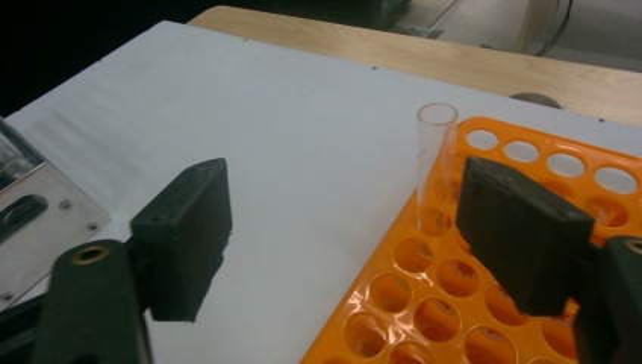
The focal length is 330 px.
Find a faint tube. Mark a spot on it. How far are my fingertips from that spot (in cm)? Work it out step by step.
Where the fingertips would meet: pixel (346, 201), depth: about 11.2 cm
Faint tube: pixel (438, 116), depth: about 13.1 cm
Ahead = object depth - fingertip depth = 13.1 - 11.2 = 1.9 cm
Right of the fingertips: about 3.8 cm
Down from the fingertips: about -3.3 cm
Total distance = sqrt(ahead^2 + right^2 + down^2) = sqrt(1.9^2 + 3.8^2 + (-3.3)^2) = 5.4 cm
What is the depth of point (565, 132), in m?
0.252
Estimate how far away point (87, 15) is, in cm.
64.7
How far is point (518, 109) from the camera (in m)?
0.276
